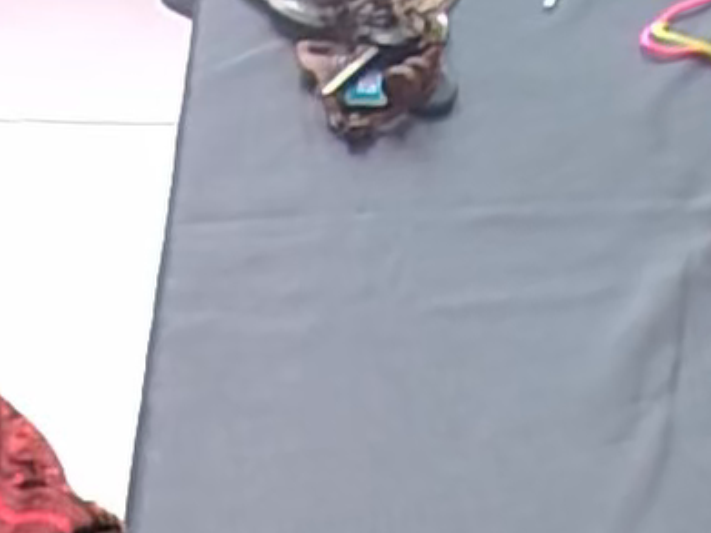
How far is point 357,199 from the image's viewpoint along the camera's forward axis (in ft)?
1.687

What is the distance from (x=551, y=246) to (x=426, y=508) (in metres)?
0.137

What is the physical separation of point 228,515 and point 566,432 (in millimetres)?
120

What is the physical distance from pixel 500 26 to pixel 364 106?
0.329 ft

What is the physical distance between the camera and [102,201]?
1.289 meters

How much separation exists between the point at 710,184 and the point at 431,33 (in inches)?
5.86

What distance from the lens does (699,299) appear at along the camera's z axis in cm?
48.1

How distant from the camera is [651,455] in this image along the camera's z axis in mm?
430

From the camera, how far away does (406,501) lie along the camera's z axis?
412mm

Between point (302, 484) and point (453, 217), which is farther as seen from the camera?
point (453, 217)

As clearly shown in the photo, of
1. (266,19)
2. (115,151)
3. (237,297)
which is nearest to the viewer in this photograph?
(237,297)

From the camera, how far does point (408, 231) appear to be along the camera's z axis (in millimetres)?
504

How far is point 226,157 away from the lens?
0.523 m

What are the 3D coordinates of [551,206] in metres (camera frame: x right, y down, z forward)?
(0.081, -0.025, 0.518)

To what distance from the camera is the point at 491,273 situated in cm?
48.8

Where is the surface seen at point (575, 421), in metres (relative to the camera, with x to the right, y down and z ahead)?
(0.077, 0.054, 0.439)

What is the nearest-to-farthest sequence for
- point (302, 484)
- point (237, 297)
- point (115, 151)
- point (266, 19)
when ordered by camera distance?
point (302, 484), point (237, 297), point (266, 19), point (115, 151)

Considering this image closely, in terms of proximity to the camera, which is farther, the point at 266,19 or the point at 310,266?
the point at 266,19

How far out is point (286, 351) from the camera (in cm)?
45.6

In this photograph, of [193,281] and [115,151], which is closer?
[193,281]

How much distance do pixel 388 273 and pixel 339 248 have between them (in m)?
0.023

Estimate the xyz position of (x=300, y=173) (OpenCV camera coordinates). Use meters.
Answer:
(-0.023, -0.039, 0.524)

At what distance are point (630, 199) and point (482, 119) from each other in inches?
3.20
